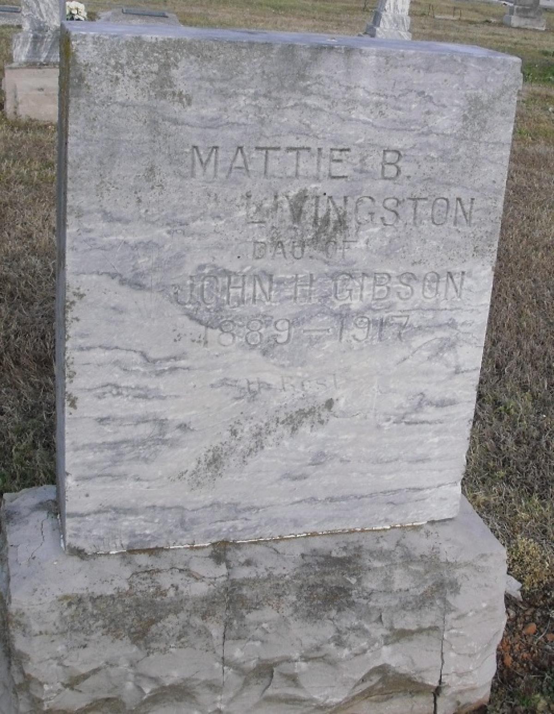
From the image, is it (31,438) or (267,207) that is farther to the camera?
(31,438)

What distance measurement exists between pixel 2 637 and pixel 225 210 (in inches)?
47.6

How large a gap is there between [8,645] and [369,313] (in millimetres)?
1207

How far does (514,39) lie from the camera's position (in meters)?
19.3

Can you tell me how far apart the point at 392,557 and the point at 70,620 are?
843 millimetres

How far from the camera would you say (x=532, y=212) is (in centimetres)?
657

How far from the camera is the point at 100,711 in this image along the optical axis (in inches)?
85.8

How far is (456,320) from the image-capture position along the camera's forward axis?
222cm

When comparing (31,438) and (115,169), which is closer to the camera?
(115,169)

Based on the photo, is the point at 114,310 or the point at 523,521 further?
the point at 523,521

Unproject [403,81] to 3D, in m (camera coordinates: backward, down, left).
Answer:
(-1.95, -0.61, -0.28)

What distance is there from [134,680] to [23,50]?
7.51 m

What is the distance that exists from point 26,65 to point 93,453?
7236 millimetres

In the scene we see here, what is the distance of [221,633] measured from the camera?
7.21ft

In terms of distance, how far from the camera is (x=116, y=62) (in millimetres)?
1759

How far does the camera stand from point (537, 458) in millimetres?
3492

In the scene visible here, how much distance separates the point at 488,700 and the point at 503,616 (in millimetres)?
272

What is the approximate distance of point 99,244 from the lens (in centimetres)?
188

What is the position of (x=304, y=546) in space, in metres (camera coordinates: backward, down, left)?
(-2.32, 0.50, -0.07)

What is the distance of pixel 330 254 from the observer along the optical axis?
81.0 inches

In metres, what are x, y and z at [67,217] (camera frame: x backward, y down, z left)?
(-1.84, -0.29, 0.44)

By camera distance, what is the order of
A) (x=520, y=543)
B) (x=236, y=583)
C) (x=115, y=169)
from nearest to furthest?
(x=115, y=169), (x=236, y=583), (x=520, y=543)

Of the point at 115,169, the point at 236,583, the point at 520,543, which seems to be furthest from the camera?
the point at 520,543
